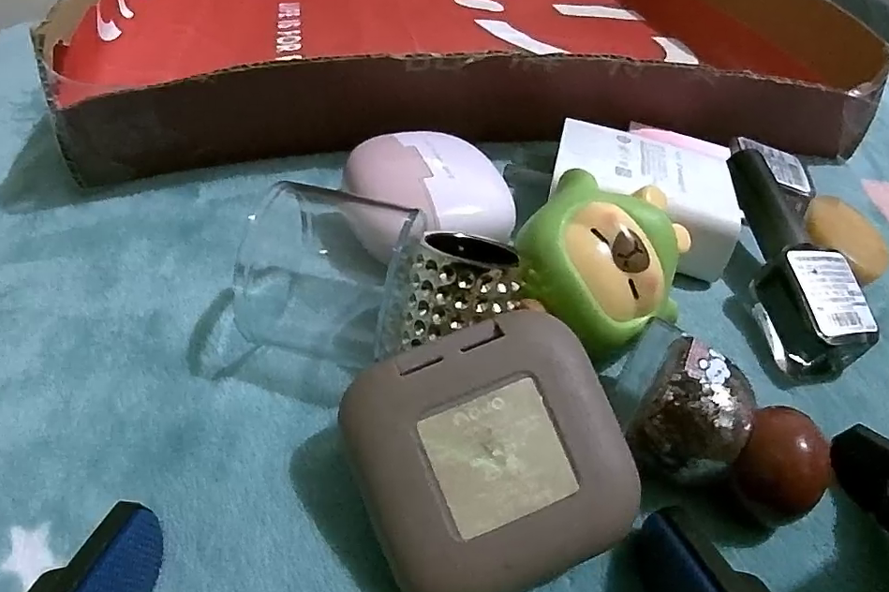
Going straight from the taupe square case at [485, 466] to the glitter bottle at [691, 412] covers 4.4 cm.
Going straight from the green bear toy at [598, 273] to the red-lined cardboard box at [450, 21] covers 23.4 cm.
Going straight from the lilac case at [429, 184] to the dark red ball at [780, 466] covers 10.9 cm.
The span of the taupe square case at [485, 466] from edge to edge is 4.7 cm.
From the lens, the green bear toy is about 12.1 cm away.
